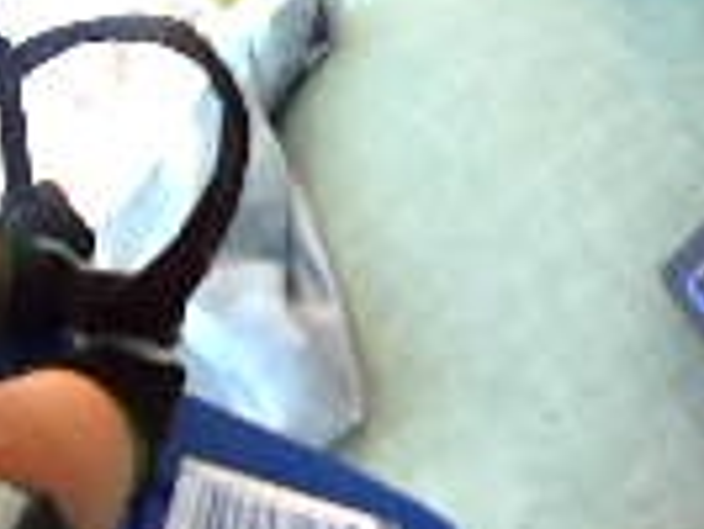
Q: Is the gap between the camera and the spot at pixel (256, 124) smaller than 10 centimetres?
A: no
Q: What distance is there between the spot at pixel (457, 388) and the spot at pixel (209, 378), in cm?
A: 11.0
Q: Kindly provide the distance between the spot at pixel (637, 489) and the spot at pixel (431, 34). Use cm.
A: 23.4
Q: Which is closer to where the photo was taken from, the spot at pixel (209, 378) or the spot at pixel (457, 388)?
A: spot at pixel (457, 388)
Q: Tell me the distance between the spot at pixel (415, 372) and the spot at pixel (256, 124). Use cm.
A: 16.5
Q: which of the spot at pixel (637, 489) and the spot at pixel (436, 272) does the camera see from farther away
A: spot at pixel (436, 272)
Q: Find the depth of the spot at pixel (431, 34). Use cm.
A: 22.1
